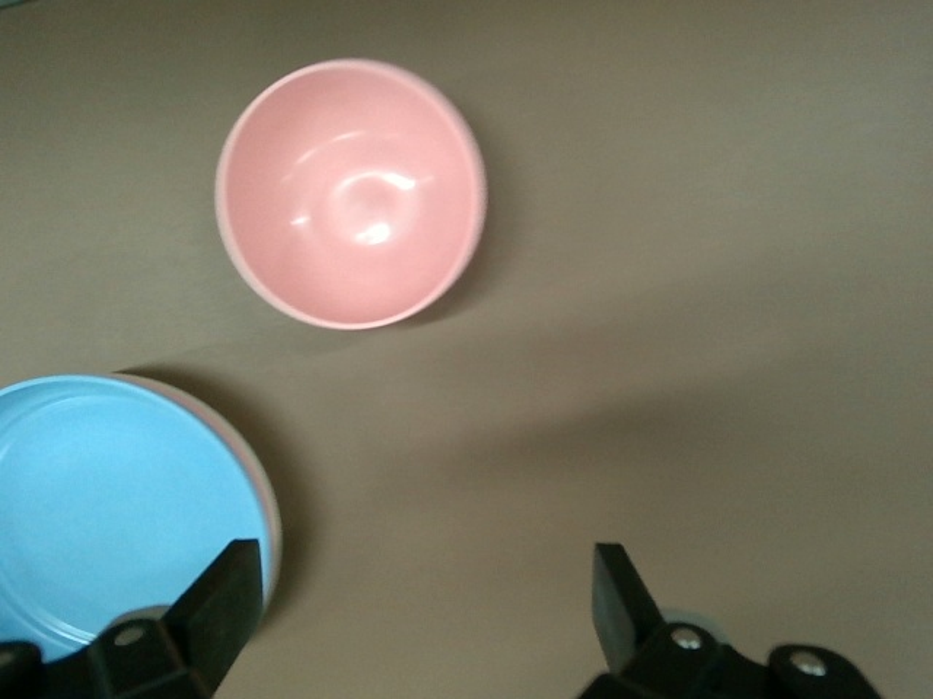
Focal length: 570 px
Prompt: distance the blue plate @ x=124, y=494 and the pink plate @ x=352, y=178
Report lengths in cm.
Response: roughly 24.1 cm

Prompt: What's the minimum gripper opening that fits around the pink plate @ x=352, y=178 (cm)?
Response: roughly 13.9 cm

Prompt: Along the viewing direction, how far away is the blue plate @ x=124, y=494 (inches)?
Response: roughly 13.7 in

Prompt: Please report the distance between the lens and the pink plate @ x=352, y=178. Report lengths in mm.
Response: roughly 329 mm

